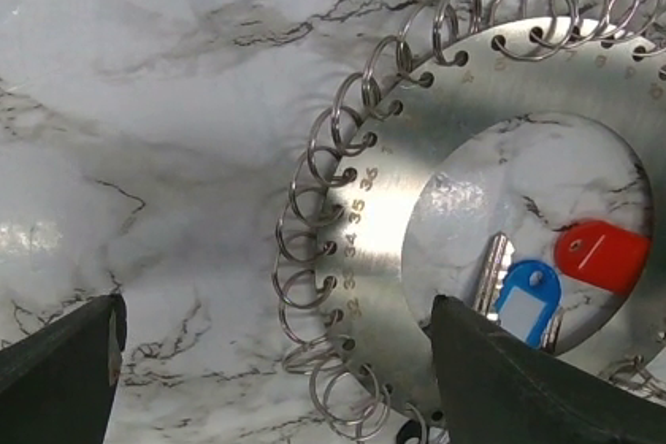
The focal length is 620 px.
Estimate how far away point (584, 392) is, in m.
0.087
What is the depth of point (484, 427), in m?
0.111
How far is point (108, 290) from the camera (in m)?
0.181
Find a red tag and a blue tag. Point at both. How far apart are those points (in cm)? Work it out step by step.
Red tag: pixel (603, 256), depth ≈ 20.6 cm
Blue tag: pixel (528, 300), depth ≈ 20.6 cm
Difference across the image ≈ 2.9 cm
Depth difference = 20.6 - 20.6 = 0.0 cm
Total distance = sqrt(difference across the image^2 + depth difference^2) = sqrt(2.9^2 + 0.0^2) = 2.9 cm
